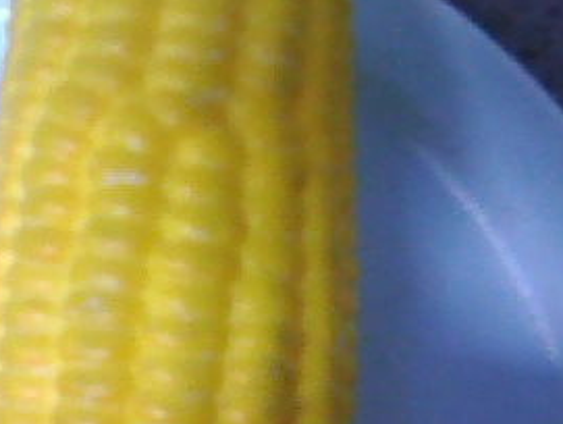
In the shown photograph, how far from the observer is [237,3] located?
114mm

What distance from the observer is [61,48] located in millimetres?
111

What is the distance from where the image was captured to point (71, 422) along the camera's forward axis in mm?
98

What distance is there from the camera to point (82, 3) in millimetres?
113

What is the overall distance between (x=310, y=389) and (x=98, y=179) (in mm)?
31

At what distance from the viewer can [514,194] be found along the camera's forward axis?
0.152 m

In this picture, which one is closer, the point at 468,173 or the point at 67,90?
the point at 67,90

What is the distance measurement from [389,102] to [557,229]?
1.16 inches

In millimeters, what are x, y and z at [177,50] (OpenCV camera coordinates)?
(-11, -17, 110)

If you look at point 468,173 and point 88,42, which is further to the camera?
point 468,173

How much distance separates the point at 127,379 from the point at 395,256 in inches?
2.67

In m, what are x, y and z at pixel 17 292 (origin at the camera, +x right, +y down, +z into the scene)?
(-0.027, 0.008, 0.104)

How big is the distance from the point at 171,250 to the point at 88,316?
0.011 meters

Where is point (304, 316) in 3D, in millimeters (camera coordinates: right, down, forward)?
(2, 11, 108)

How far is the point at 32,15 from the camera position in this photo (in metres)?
0.116

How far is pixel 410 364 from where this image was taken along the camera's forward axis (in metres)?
0.158

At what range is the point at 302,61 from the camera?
0.117 metres

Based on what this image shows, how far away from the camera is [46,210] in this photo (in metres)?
0.105

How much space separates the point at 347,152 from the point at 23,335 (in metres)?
0.044
